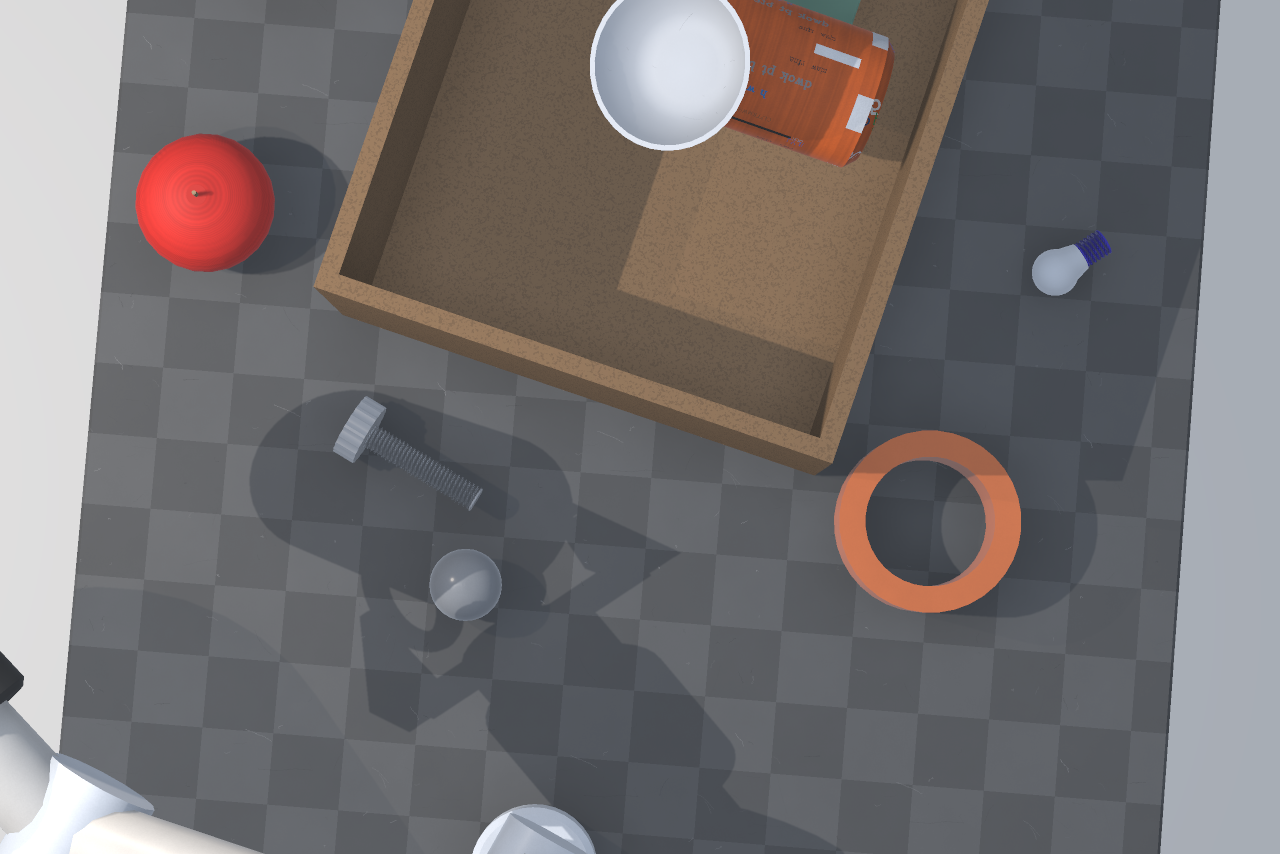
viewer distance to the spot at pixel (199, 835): 4.8 ft
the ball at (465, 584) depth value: 5.9 ft
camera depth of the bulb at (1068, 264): 6.0 ft
